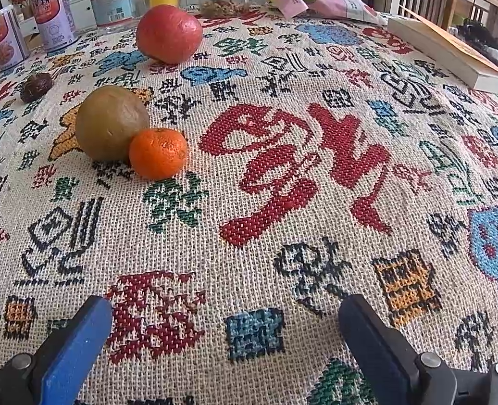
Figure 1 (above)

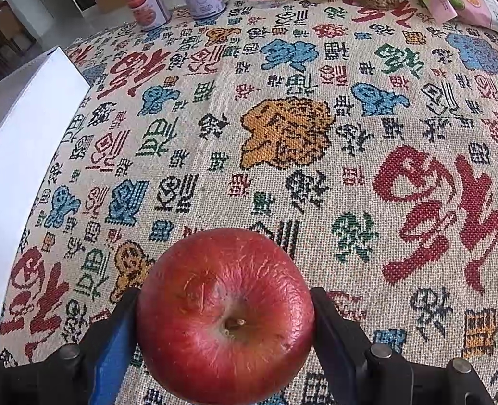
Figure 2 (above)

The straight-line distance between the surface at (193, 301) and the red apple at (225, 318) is 0.01 m.
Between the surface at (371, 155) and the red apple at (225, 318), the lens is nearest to the red apple at (225, 318).
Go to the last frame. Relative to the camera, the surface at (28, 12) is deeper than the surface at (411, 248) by 2.41 m.
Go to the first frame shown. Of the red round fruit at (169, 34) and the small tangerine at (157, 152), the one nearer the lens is the small tangerine.
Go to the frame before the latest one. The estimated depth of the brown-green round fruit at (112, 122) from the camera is 0.15 m.
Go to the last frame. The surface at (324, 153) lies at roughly 0.25 m from the camera.
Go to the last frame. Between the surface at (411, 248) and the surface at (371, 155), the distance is 0.09 m.
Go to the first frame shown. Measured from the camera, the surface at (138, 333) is 0.11 m away.
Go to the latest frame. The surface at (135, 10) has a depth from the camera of 0.43 m.
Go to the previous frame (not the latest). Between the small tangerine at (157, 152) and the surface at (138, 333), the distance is 0.09 m.
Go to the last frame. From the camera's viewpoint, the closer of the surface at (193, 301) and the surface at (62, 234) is the surface at (193, 301).
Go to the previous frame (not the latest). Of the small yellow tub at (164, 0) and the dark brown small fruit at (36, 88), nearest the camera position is the dark brown small fruit.
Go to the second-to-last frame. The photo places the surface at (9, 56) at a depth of 0.35 m.
